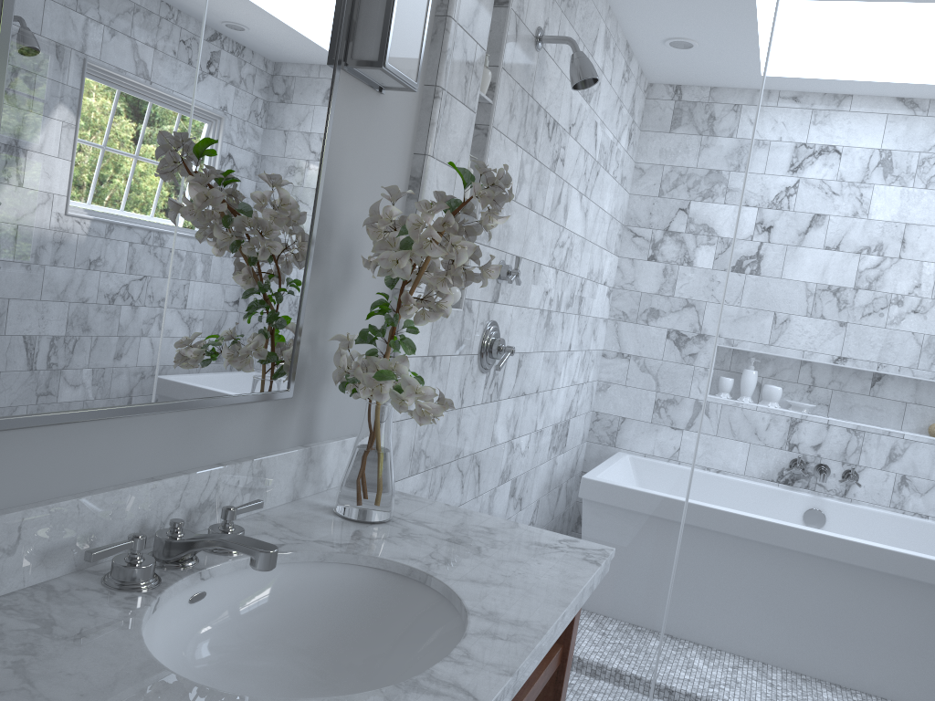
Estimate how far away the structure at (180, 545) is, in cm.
123.8
